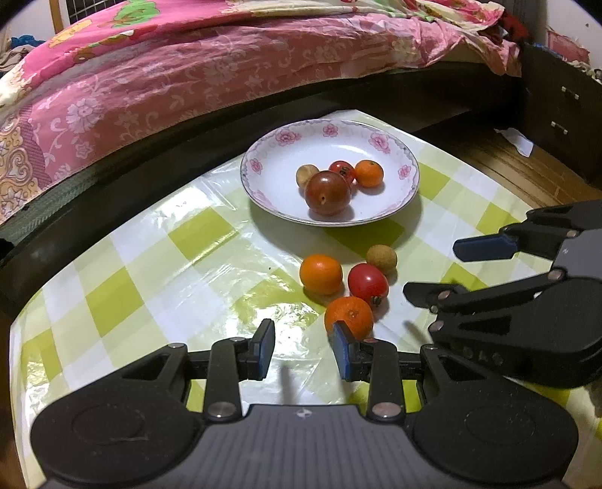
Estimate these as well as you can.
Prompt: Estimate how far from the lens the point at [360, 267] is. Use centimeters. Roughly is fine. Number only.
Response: 21

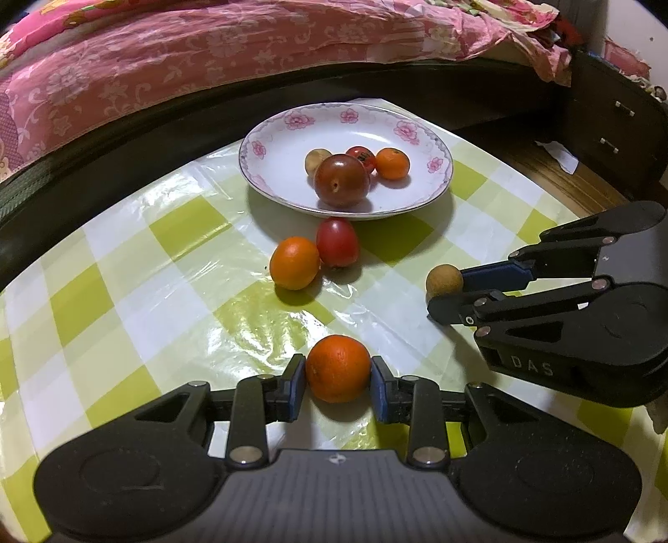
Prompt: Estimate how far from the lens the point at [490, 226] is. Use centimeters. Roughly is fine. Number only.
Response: 24

